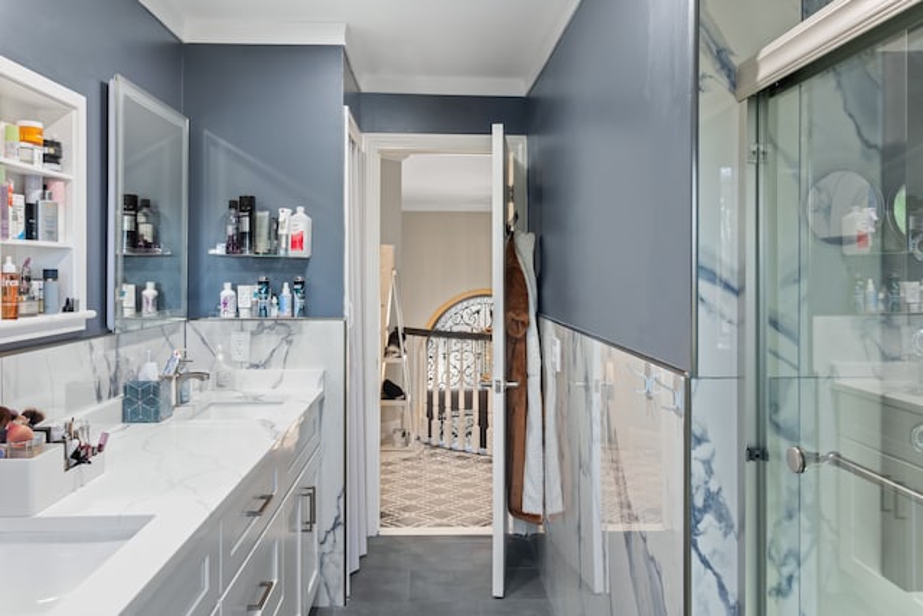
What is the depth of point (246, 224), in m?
2.963
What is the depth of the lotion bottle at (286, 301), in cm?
302.3
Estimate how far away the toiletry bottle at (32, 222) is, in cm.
191.1
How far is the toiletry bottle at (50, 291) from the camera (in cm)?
200.4
